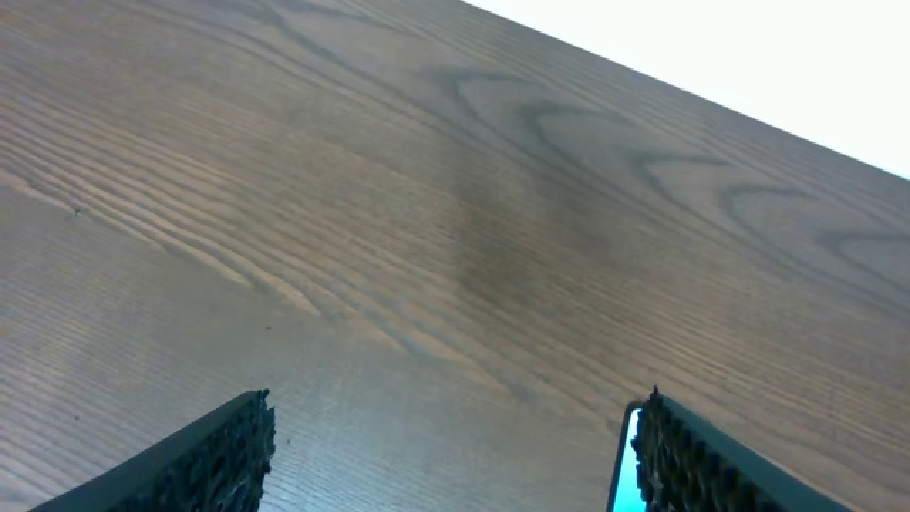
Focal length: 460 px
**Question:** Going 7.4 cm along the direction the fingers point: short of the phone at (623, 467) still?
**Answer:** yes

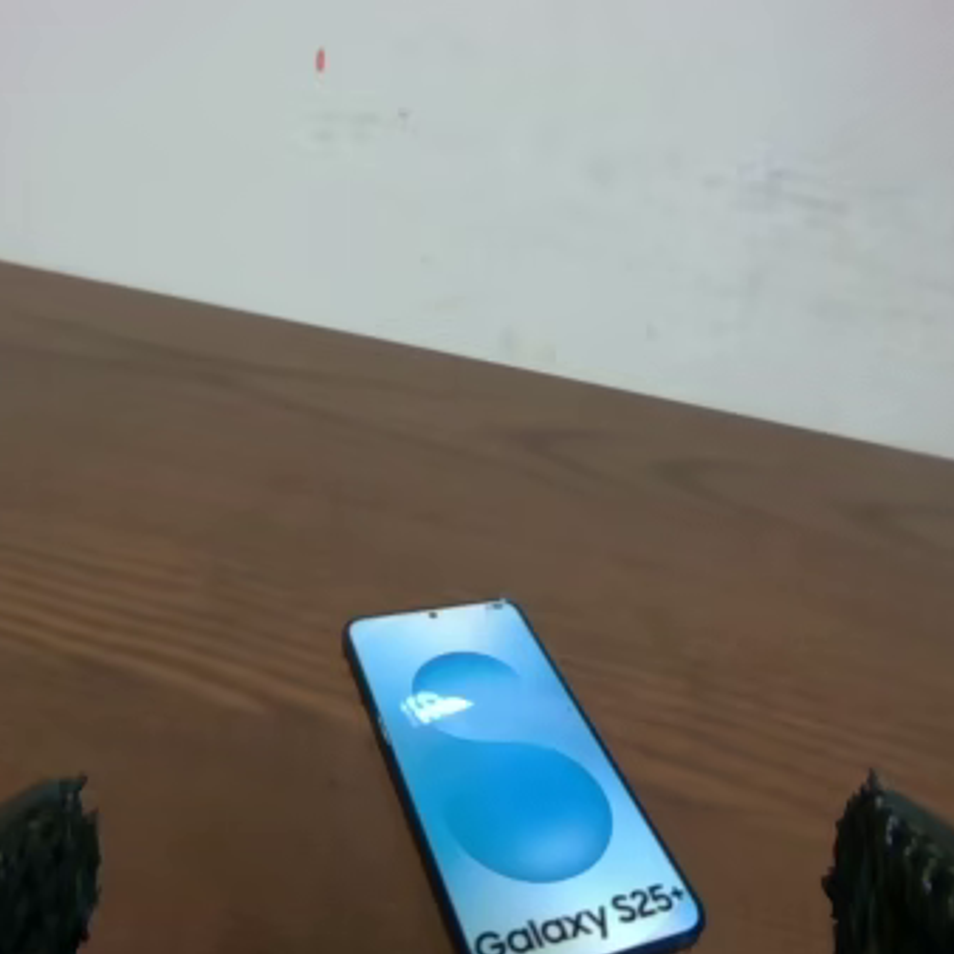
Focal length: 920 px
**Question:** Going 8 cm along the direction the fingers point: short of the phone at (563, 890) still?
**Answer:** yes

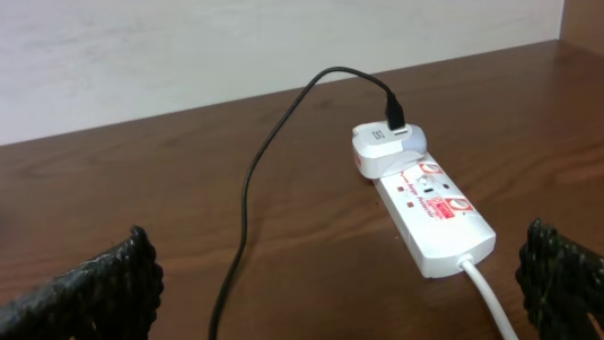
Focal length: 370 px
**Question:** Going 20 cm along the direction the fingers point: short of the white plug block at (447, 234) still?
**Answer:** no

